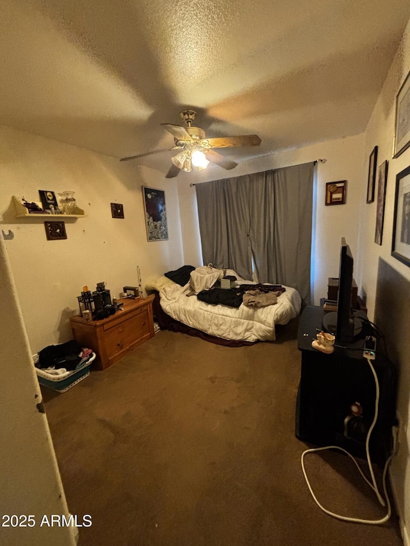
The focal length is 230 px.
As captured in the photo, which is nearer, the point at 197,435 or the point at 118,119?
the point at 197,435

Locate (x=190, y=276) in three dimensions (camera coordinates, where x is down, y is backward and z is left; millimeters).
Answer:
(48, -3439, 217)

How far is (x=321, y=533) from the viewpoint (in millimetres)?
1050

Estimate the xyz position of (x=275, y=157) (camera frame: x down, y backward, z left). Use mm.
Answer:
(-1638, -3234, -1000)

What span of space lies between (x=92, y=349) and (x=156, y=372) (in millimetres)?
732

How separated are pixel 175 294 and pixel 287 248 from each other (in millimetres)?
1738

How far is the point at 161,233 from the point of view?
3.79 meters

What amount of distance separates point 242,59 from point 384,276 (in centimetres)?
170

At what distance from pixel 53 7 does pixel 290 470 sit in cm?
263

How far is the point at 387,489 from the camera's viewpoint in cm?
121

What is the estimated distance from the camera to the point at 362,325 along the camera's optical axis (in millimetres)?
1540

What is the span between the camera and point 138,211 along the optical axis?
3393 millimetres

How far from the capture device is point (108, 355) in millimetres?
2424

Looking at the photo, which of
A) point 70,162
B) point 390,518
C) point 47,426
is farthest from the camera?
point 70,162

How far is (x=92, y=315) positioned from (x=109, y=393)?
2.72 feet

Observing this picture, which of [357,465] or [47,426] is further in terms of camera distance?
[357,465]

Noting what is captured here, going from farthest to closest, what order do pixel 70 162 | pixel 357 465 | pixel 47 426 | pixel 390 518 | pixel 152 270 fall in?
pixel 152 270
pixel 70 162
pixel 357 465
pixel 390 518
pixel 47 426

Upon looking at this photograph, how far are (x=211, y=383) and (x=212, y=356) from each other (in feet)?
1.44

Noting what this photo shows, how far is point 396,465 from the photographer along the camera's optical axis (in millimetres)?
1153

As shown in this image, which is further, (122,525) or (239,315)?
(239,315)

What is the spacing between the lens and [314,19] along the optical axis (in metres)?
1.15

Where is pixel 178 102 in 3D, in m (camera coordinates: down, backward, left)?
(-1.33, -1.79, 0.21)

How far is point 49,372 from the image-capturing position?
203cm
